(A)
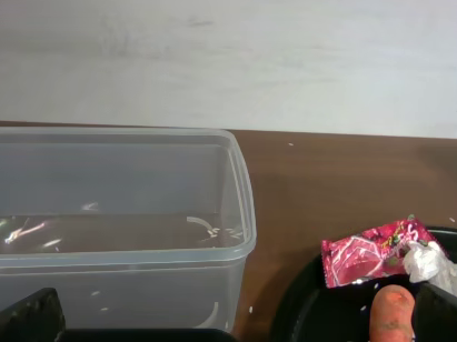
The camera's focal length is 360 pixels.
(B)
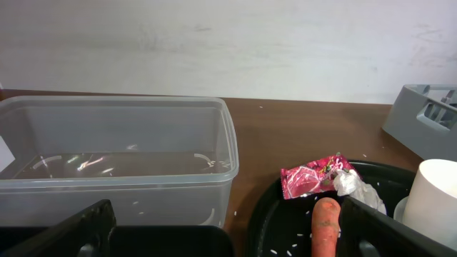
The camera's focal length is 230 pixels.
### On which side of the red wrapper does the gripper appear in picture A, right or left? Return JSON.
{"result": "left"}

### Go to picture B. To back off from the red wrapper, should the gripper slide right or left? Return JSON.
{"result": "left"}

